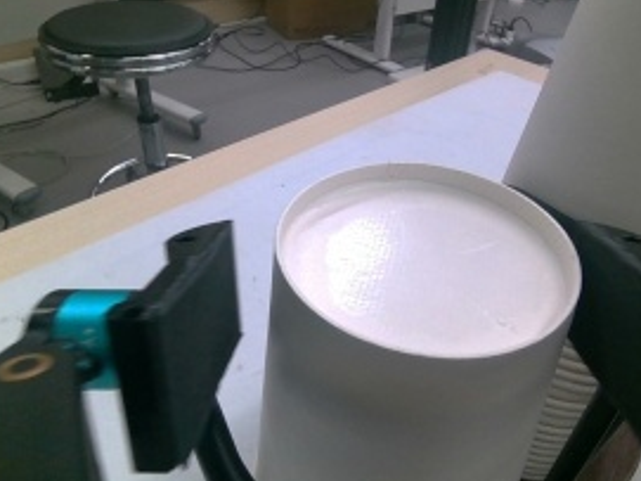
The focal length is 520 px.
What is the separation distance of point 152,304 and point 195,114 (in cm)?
172.1

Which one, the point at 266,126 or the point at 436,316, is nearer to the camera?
the point at 436,316

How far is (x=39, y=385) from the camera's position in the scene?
0.066 meters

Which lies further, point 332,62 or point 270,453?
point 332,62

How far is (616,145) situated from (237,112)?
186.4 cm

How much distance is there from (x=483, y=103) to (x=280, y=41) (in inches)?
86.08

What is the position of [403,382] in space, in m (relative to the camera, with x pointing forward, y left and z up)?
(0.072, -0.012, -0.020)

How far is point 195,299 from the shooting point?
8.6cm

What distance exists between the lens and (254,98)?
1.998 metres

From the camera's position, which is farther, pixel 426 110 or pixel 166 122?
pixel 166 122

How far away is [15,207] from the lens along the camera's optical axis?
1342 mm

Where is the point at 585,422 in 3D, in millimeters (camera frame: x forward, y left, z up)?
(106, -57, -39)

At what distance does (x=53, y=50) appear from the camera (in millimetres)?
945

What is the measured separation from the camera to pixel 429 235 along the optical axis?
0.106 metres

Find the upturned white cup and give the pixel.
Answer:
[412, 358]

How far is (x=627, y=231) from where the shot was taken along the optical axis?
0.127 meters

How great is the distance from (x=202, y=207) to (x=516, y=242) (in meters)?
0.296

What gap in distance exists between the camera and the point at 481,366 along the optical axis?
0.069 m
